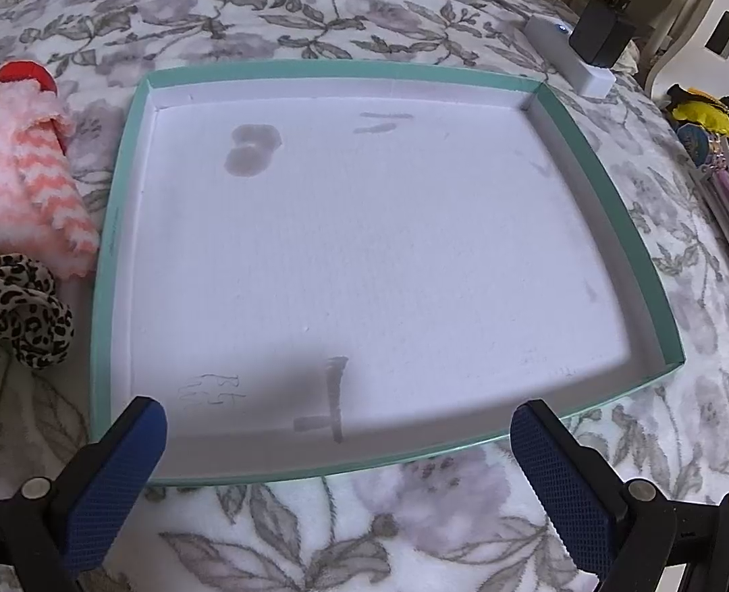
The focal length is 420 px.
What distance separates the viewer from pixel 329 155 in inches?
9.29

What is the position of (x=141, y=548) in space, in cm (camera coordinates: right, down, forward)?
(-9.1, 10.8, 13.3)

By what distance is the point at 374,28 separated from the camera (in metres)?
0.322

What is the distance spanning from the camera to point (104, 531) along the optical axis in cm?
6.3

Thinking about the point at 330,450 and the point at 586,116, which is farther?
the point at 586,116

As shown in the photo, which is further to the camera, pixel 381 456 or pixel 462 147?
pixel 462 147

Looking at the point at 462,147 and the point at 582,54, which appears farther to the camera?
the point at 582,54

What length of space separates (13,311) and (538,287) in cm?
25.9

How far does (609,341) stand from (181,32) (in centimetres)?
40.2

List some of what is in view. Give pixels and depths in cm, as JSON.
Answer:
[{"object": "socks", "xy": [10, 181], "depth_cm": 14.4}, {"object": "shallow teal-edged box", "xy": [111, 235], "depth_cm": 16.5}, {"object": "black adapter", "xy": [597, 40], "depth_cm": 30.1}]

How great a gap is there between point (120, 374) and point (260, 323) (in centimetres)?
6.9

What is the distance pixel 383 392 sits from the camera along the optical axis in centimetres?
18.3

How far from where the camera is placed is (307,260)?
0.204 m

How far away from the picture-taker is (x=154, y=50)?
26.5 centimetres

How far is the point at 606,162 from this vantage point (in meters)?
0.298

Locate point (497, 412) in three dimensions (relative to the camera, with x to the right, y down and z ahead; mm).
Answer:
(65, 56, 188)

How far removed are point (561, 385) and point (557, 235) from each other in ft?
0.320

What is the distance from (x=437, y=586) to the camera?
147 millimetres
